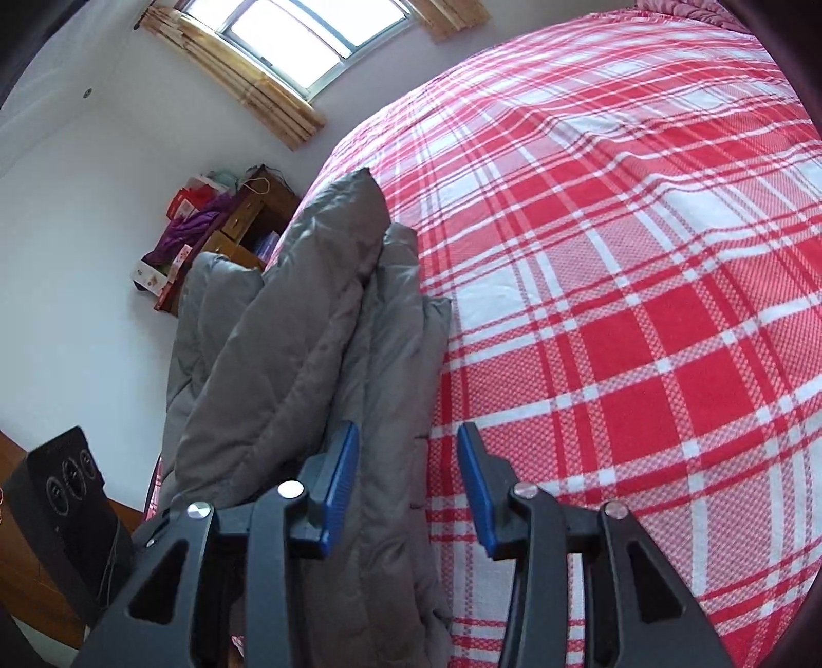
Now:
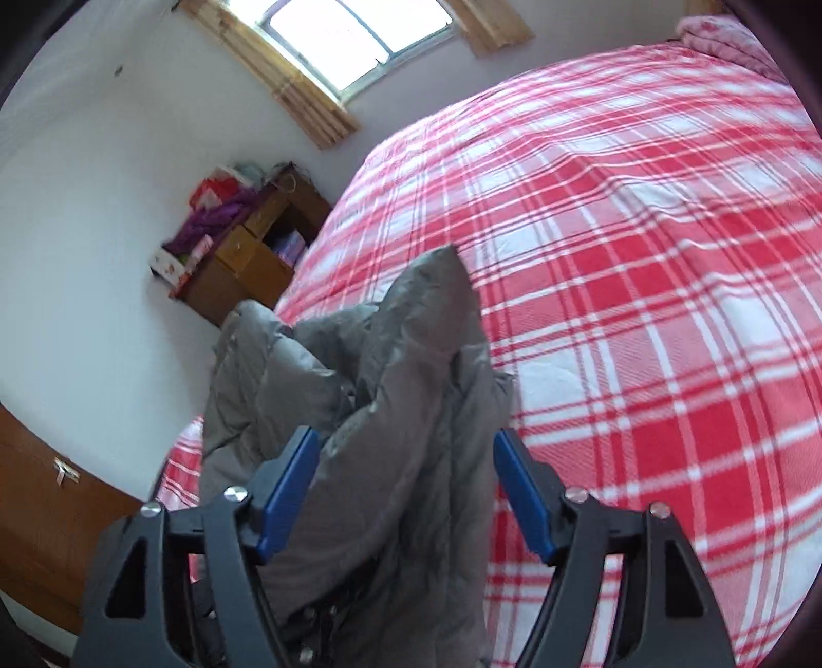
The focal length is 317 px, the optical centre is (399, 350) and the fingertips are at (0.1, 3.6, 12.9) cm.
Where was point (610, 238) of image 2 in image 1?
[547, 167]
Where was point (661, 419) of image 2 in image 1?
[613, 314]
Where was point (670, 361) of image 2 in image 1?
[615, 258]
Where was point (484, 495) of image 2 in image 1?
[403, 389]
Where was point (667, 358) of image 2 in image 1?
[612, 256]
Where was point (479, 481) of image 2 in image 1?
[395, 376]
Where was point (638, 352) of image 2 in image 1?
[579, 255]
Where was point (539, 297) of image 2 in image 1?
[478, 229]
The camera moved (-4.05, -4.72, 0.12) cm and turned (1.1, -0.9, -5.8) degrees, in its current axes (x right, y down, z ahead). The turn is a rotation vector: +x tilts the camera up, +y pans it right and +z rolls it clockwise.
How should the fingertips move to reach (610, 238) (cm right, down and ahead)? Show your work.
Match in image 1: (547, 167)
Lens distortion: too large to triangulate
Depth by eye ≈ 23.9 cm
Right of the camera ≈ 20.1 cm
Down from the camera ≈ -10.7 cm
Offset = (right, down, depth) − fingertips = (20.1, -10.7, 23.9) − (0.1, 3.6, 12.9) = (20.0, -14.3, 11.0) cm
Between the fingers? no
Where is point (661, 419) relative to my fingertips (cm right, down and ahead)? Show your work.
Match in image 1: (613, 314)
Lens distortion: too large to triangulate
Depth by eye ≈ 14.3 cm
Right of the camera ≈ 16.3 cm
Down from the camera ≈ 4.3 cm
Offset = (right, down, depth) − fingertips = (16.3, 4.3, 14.3) − (0.1, 3.6, 12.9) = (16.2, 0.7, 1.4) cm
Between the fingers? no
